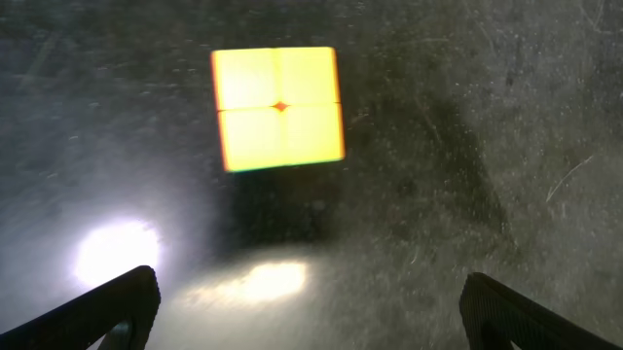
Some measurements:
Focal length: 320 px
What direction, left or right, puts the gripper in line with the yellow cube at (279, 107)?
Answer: Left.
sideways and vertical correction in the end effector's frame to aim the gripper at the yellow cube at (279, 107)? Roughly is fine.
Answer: Left 1 centimeter, up 4 centimeters.
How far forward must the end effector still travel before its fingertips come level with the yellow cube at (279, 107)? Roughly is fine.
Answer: About 6 centimeters.
